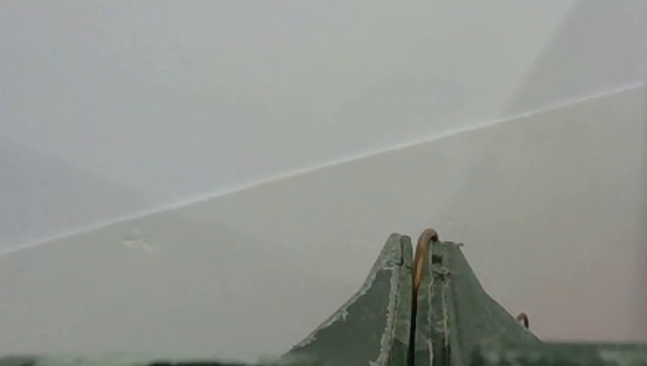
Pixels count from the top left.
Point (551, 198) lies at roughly 925 mm from the camera.
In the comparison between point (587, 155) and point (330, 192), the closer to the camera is point (330, 192).
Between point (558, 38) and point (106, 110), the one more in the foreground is point (106, 110).
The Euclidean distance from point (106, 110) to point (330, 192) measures 260 mm.
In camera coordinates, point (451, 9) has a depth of 784 mm.
